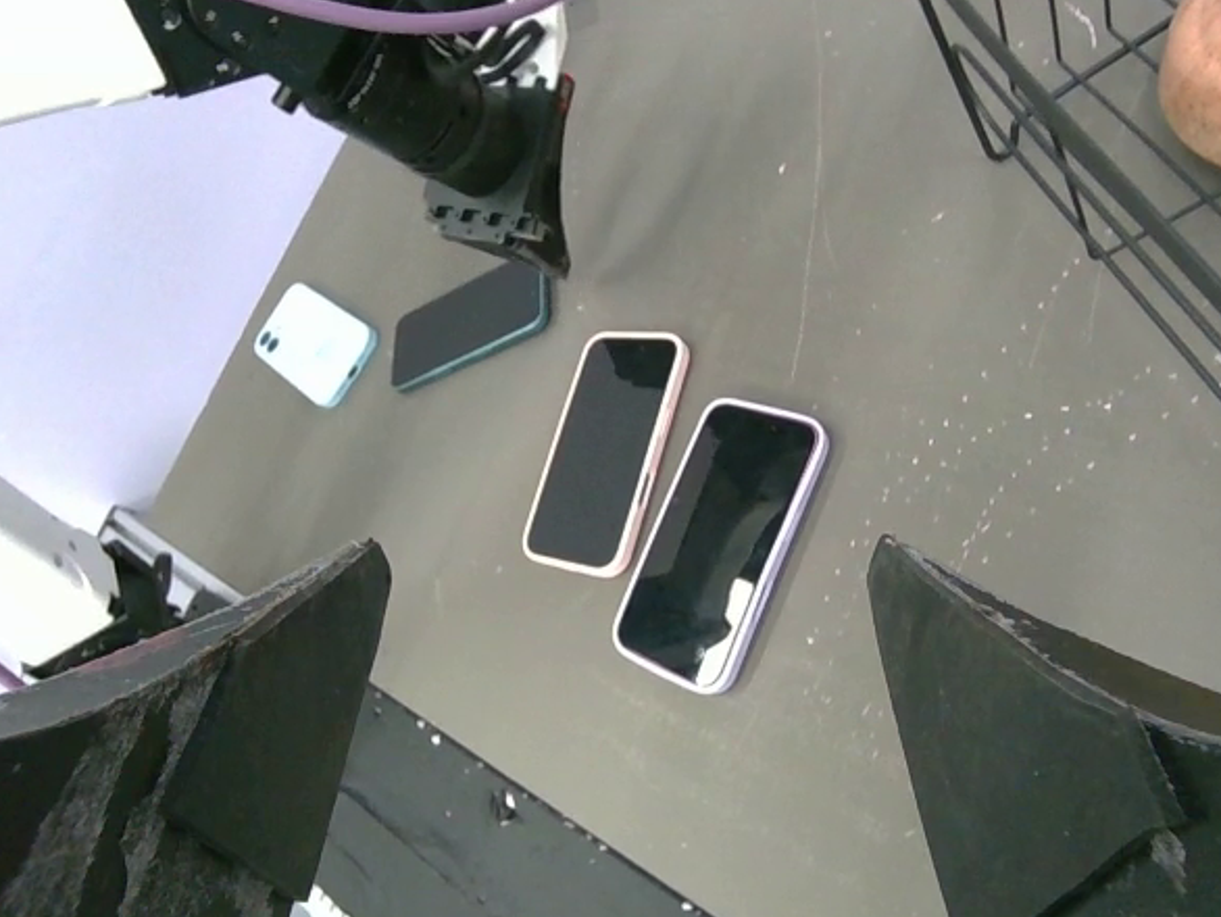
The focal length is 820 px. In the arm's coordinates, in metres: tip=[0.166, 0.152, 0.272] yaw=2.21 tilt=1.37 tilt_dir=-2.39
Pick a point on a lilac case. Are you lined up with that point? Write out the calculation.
Lilac case: pixel (721, 540)
Going straight down, the gripper lands at: (936, 731)
Offset right in the picture ≈ -0.092 m
Offset up in the picture ≈ 0.101 m
Picture right, in the arm's axes = (cos(yaw), sin(yaw)) = (cos(2.21), sin(2.21)) = (-0.597, 0.803)
Picture up, in the arm's axes = (-sin(yaw), cos(yaw)) = (-0.803, -0.597)
Move = offset right × picture right + offset up × picture up = -0.092 × (-0.597, 0.803) + 0.101 × (-0.803, -0.597) = (-0.026, -0.134) m
Target = tip + move = (0.166, 0.152) + (-0.026, -0.134) = (0.140, 0.018) m
Length of the move = √((-0.026)² + (-0.134)²) = 0.136 m
Lined up (within 0.02 m)? 0.136 ≥ 0.02, so no
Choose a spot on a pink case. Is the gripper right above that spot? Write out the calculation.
Pink case: pixel (603, 451)
Going straight down, the gripper lands at: (936, 731)
Offset right in the picture ≈ -0.166 m
Offset up in the picture ≈ 0.171 m
Picture right, in the arm's axes = (cos(yaw), sin(yaw)) = (cos(2.21), sin(2.21)) = (-0.597, 0.803)
Picture up, in the arm's axes = (-sin(yaw), cos(yaw)) = (-0.803, -0.597)
Move = offset right × picture right + offset up × picture up = -0.166 × (-0.597, 0.803) + 0.171 × (-0.803, -0.597) = (-0.038, -0.235) m
Target = tip + move = (0.166, 0.152) + (-0.038, -0.235) = (0.128, -0.083) m
Length of the move = √((-0.038)² + (-0.235)²) = 0.238 m
Lined up (within 0.02 m)? 0.238 ≥ 0.02, so no
